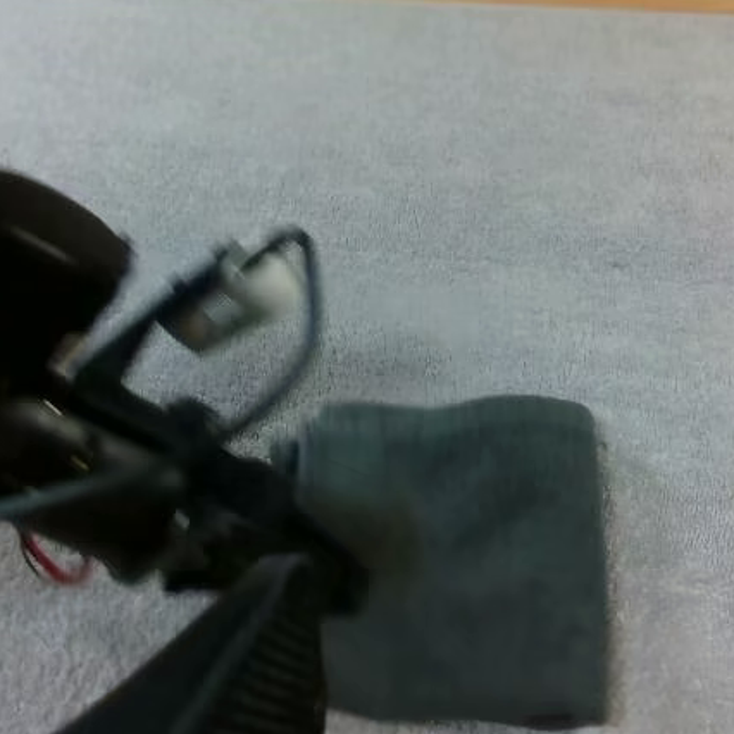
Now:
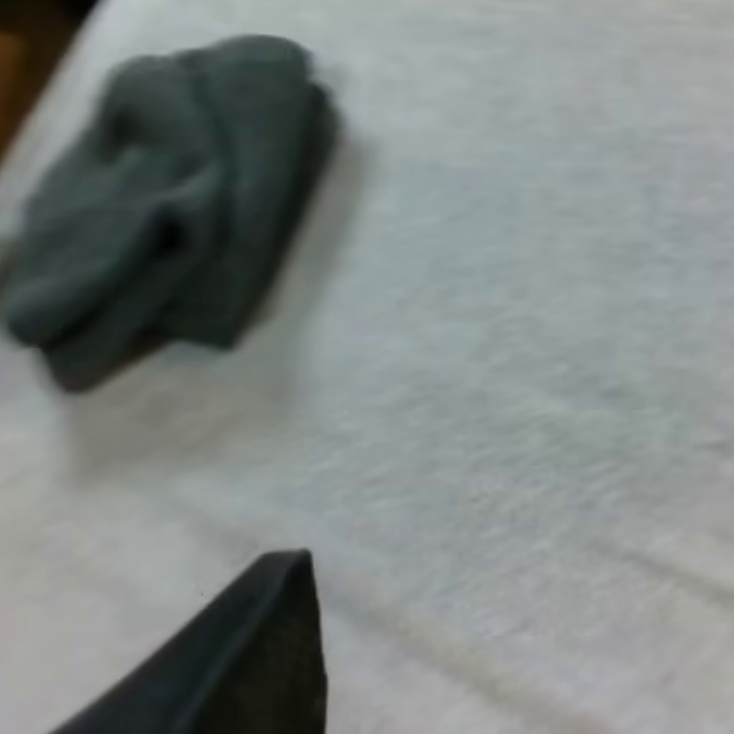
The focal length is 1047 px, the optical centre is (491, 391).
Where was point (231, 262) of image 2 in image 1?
out of view
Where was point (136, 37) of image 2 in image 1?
out of view
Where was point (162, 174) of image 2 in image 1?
out of view
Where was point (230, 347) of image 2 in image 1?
out of view
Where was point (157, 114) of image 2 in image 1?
out of view
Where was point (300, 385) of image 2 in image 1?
out of view
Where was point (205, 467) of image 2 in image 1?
out of view
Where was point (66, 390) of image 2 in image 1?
out of view
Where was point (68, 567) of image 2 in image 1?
out of view
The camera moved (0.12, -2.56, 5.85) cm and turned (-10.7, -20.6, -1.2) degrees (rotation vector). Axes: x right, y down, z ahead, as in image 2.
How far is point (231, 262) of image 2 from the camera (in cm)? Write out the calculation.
Same point in image 1: out of view, so can't triangulate
Depth by eye ≈ 52.9 cm
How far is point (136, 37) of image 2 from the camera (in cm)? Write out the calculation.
Same point in image 1: out of view, so can't triangulate
Depth by eye ≈ 70.8 cm
